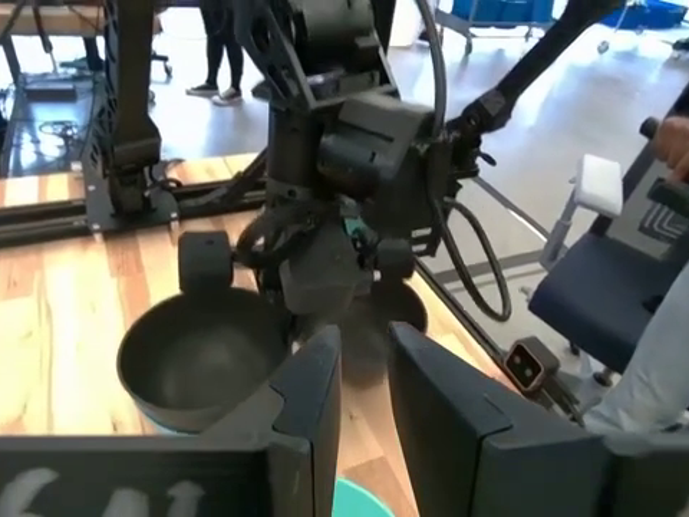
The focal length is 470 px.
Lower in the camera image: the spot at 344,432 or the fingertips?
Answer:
the spot at 344,432
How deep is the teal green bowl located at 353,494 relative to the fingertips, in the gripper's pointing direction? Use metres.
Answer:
0.176 m
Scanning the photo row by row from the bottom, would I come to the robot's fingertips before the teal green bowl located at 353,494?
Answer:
no
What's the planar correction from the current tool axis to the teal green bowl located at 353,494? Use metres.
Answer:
0.016 m to the right, 0.231 m down
